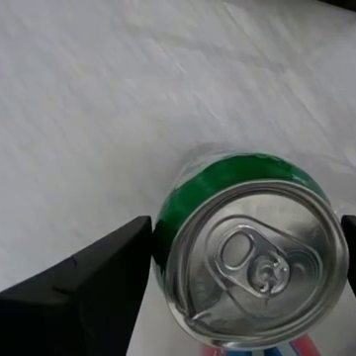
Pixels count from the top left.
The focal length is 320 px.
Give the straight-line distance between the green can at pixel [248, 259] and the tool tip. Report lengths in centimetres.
1.3 cm
